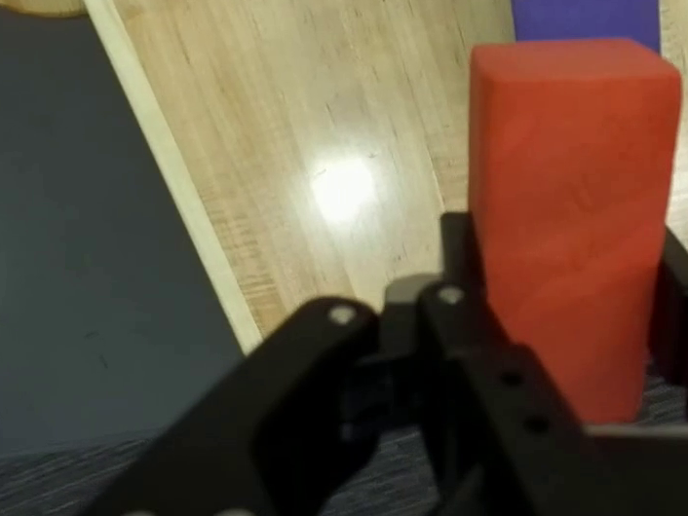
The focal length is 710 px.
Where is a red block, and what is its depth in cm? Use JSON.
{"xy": [577, 96], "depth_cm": 12.7}
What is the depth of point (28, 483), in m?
2.07
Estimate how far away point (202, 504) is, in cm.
8.0
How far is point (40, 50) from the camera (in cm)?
155.6
